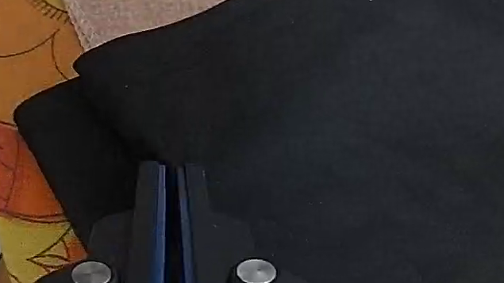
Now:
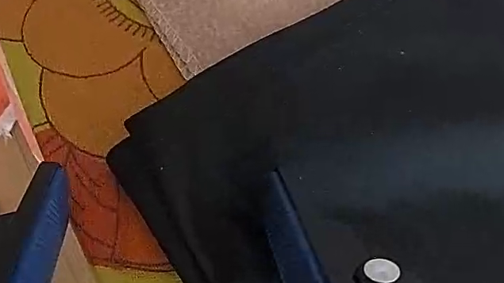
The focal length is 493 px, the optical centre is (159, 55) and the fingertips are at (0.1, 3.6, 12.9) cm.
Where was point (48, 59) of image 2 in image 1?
out of view
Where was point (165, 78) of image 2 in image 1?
[70, 56]
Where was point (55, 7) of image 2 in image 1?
out of view
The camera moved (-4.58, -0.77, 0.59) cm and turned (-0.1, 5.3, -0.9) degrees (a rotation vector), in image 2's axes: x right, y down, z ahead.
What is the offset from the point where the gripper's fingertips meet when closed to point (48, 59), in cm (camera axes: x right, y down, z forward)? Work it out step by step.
Match in image 1: out of view, so can't triangulate
Depth by eye ≈ 16.1 cm
Right of the camera = (x - centre x) · depth / focal length = (48 - 159) · 16.1 / 493 = -3.6 cm
Down from the camera = (y - centre y) · depth / focal length = (59 - 55) · 16.1 / 493 = 0.1 cm
Offset = (right, down, depth) - fingertips = (-3.6, 0.1, 16.1) - (0.1, 3.6, 12.9) = (-3.7, -3.5, 3.2) cm
Would closing now pinch that exact spot? no
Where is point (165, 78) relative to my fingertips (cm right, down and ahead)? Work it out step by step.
Match in image 1: (70, 56)
Lens distortion: small
Corrected for the turn = (70, 56) rotated by (0.1, -5.3, 0.9) degrees = (22, 53)
Parallax in x = 22 - 165 = -143 px
Pixels from centre = 22 - 159 = -137 px
Depth = (focal length · move right - pixels from centre · move ahead) / parallax = (493 · (-4.58) - (-137) · 0.59) / (-143) = (-2257.94 - (-80.83)) / (-143) = -2177.11 / (-143) = 15.2 cm
Right of the camera = (x - centre x) · depth / focal length = (165 - 159) · 15.2 / 493 = 0.2 cm
Down from the camera = (y - centre y) · depth / focal length = (78 - 55) · 15.2 / 493 = 0.7 cm
Offset = (right, down, depth) - fingertips = (0.2, 0.7, 15.2) - (0.1, 3.6, 12.9) = (0.1, -2.9, 2.3) cm
Would closing now pinch that exact spot? no
